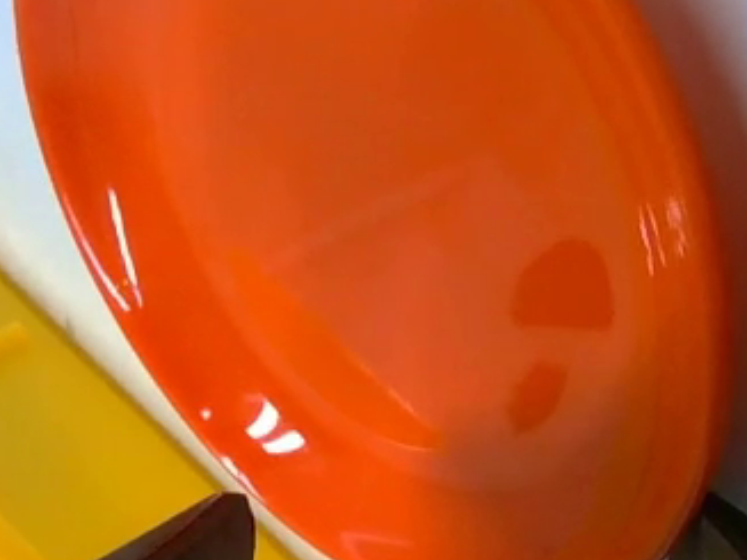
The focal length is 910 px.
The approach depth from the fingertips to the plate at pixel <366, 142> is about 4.1 centimeters.
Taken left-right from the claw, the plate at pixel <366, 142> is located 1.4 centimeters left.
